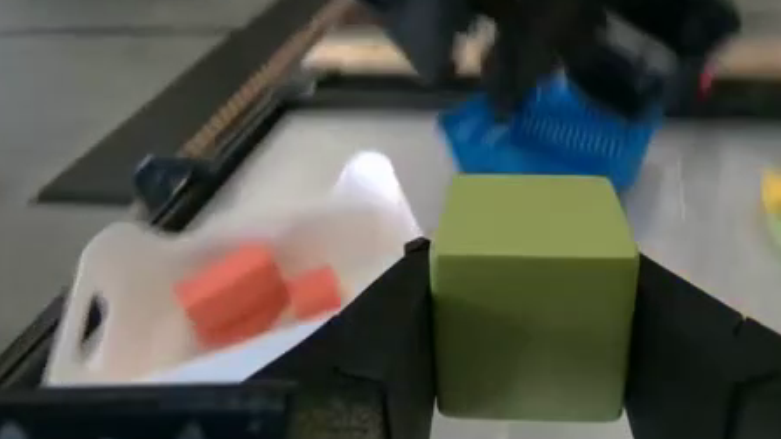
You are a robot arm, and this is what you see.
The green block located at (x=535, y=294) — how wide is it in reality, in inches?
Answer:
I'd put it at 1.2 in.
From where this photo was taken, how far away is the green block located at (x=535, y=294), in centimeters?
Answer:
Roughly 8.5 cm from the viewpoint.
